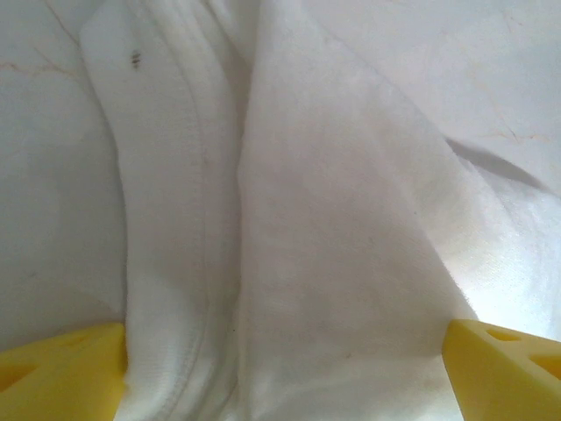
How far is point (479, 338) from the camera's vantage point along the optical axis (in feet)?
0.255

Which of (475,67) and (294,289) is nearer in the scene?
(294,289)

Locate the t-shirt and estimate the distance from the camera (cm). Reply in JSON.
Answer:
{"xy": [333, 219], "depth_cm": 8.7}

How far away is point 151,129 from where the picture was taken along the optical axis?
85 millimetres

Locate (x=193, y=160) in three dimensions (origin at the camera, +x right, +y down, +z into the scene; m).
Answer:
(-0.022, -0.012, 0.085)

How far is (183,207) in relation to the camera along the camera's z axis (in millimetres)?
85

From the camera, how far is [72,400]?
0.232 feet

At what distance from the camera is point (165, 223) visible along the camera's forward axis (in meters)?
0.085

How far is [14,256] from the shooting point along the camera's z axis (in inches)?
3.07

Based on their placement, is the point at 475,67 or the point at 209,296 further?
the point at 475,67

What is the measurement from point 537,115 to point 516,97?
18 mm

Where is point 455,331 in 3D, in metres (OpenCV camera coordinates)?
(0.045, 0.031, 0.088)

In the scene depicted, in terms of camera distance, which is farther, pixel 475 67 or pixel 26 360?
pixel 475 67

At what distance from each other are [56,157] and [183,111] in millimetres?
31

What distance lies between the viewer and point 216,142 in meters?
0.086

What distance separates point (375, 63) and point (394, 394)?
102 millimetres

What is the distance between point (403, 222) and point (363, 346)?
0.109 ft

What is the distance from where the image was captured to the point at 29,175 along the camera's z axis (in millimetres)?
78
